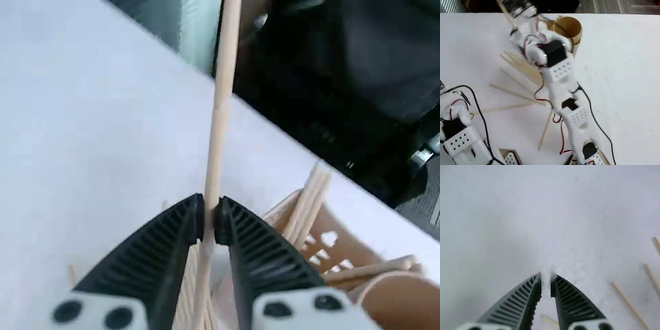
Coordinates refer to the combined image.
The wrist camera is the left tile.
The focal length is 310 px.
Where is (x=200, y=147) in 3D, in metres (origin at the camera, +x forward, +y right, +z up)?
(0.422, -0.026, 0.023)

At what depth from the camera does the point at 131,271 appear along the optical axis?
9.1cm

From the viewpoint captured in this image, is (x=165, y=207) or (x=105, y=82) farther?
(x=105, y=82)

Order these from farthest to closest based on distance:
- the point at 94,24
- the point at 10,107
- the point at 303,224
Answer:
the point at 94,24
the point at 10,107
the point at 303,224

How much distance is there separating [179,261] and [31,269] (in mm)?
282

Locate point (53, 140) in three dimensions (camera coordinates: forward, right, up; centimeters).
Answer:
(39.1, -20.4, 3.0)

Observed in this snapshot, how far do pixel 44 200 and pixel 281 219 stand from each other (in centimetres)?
26.7

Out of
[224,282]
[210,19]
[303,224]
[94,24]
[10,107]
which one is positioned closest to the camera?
[303,224]

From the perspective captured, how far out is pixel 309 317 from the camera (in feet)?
0.239

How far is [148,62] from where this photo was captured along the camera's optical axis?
1.602ft

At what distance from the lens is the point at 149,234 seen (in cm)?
10.8

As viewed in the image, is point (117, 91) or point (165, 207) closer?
point (165, 207)

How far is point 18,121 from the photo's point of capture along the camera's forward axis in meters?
0.396

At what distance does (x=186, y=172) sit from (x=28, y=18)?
14.11 inches

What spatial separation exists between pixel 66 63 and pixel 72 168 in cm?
17.9

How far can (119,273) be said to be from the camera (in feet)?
0.297

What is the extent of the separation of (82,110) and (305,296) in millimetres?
410

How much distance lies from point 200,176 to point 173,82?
165 millimetres

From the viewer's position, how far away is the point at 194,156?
0.413 metres

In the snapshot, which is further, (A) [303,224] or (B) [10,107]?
(B) [10,107]

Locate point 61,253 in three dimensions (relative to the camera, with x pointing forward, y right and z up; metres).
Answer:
(0.325, -0.163, -0.090)

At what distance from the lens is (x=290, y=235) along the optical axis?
0.752 feet

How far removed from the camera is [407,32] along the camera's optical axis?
0.502 metres
